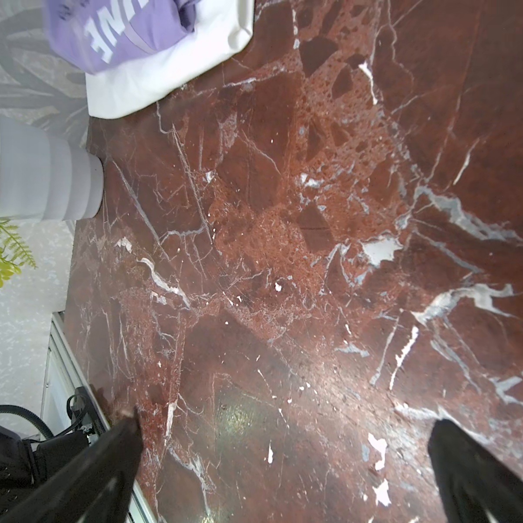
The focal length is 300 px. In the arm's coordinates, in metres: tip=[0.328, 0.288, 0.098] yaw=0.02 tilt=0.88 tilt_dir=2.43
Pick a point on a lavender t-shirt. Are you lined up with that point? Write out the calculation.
Lavender t-shirt: pixel (102, 33)
Spot straight below the gripper: (385, 371)
Gap right in the image ≈ -0.257 m
Gap up in the image ≈ 0.284 m
Image right, in the arm's axes = (cos(yaw), sin(yaw)) = (cos(0.02), sin(0.02)) = (1.000, 0.020)
Image up, in the arm's axes = (-sin(yaw), cos(yaw)) = (-0.020, 1.000)
Move = gap right × image right + gap up × image up = -0.257 × (1.000, 0.020) + 0.284 × (-0.020, 1.000) = (-0.263, 0.279) m
New position = tip + move = (0.328, 0.288) + (-0.263, 0.279) = (0.065, 0.567) m
Distance to move = √((-0.263)² + 0.279²) = 0.383 m
Lined up (within 0.02 m)? 0.383 ≥ 0.02, so no
